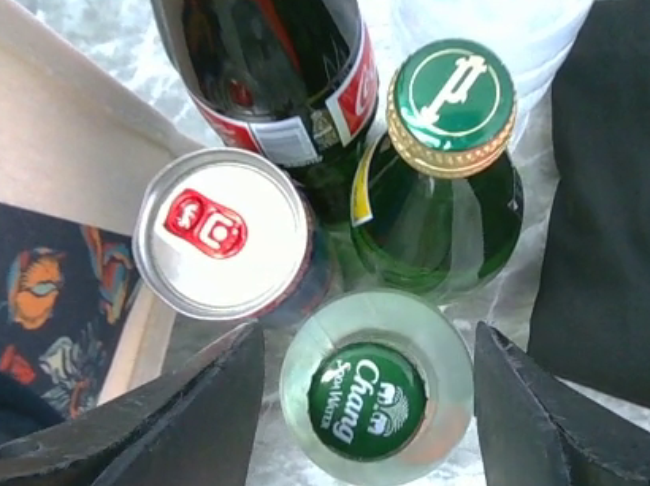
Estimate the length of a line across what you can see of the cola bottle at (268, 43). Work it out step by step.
Real size ≈ 5.0 cm
Edges: (179, 72), (360, 14)
Apparent size = √((360 - 179)² + (72 - 14)²) = 190 px
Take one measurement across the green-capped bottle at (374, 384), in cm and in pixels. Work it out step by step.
Real size ≈ 6.0 cm
Edges: (309, 319), (447, 457)
Apparent size = √((447 - 309)² + (457 - 319)²) = 195 px
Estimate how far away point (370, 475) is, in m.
0.184
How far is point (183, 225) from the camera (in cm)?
18.3
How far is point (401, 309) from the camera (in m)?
0.179
